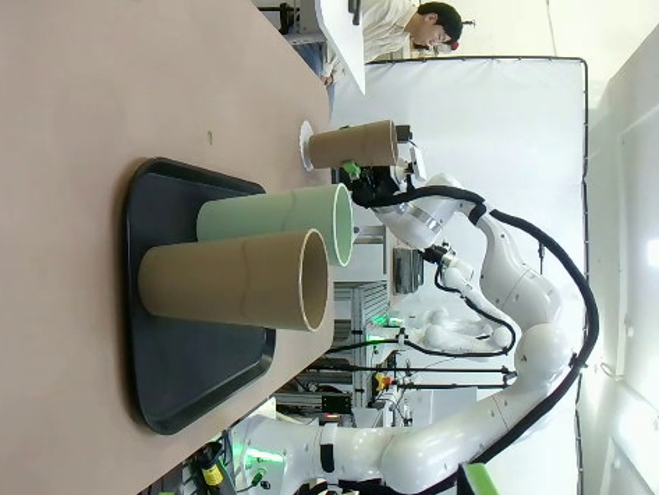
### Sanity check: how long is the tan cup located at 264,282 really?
169 mm

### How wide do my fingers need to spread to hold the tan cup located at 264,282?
70 mm

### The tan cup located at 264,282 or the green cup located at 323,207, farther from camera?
The green cup

